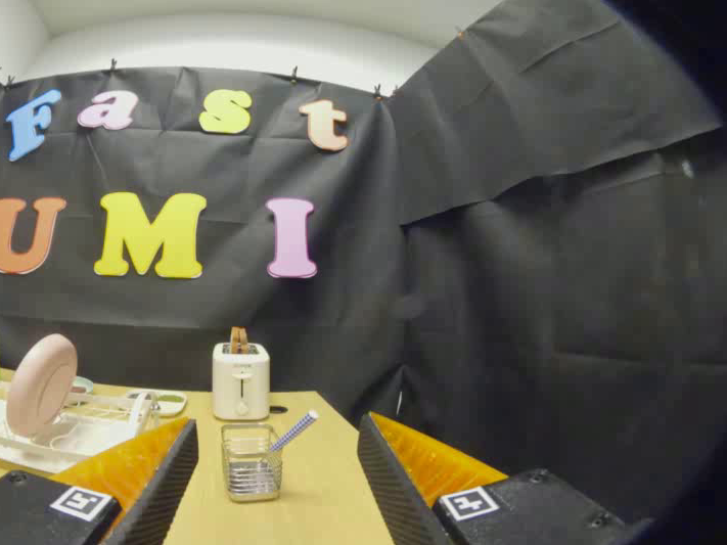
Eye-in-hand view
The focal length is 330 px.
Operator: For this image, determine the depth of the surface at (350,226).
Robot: Approx. 118.9 centimetres
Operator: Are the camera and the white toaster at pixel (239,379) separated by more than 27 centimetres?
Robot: Yes
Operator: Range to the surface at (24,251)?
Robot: Approx. 62.6 centimetres
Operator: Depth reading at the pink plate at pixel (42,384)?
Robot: Approx. 26.4 centimetres
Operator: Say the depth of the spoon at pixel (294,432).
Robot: Approx. 35.9 centimetres
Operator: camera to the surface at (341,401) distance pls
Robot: Approx. 106.7 centimetres
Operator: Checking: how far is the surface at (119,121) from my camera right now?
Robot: Approx. 84.2 centimetres
